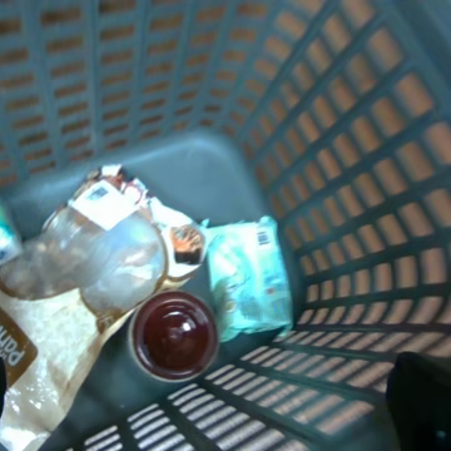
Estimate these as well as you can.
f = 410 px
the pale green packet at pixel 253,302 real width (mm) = 73
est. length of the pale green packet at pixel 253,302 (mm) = 104
